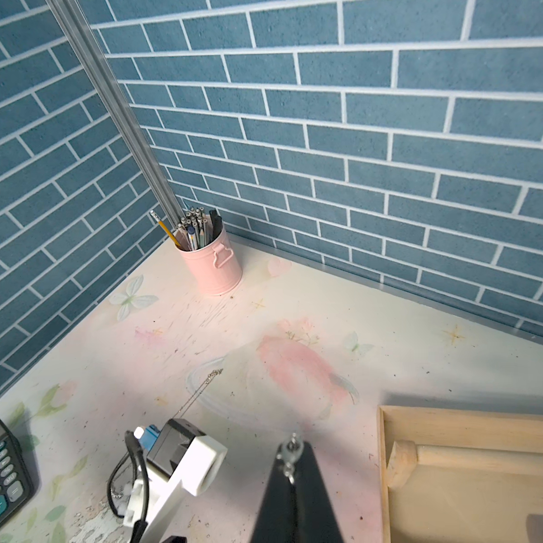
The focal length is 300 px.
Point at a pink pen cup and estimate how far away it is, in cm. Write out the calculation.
Position in the image: (212, 263)
Edge pixels: (193, 275), (234, 254)
Size in the image = sqrt((234 - 193)^2 + (275 - 254)^2) = 46 px
Actual size: about 8.4 cm
Distance = focal length * actual size / size in the image = 300 * 8.4 / 46 = 54.8 cm
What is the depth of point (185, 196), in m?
0.75
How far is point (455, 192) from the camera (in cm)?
38.2
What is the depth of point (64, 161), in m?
0.59
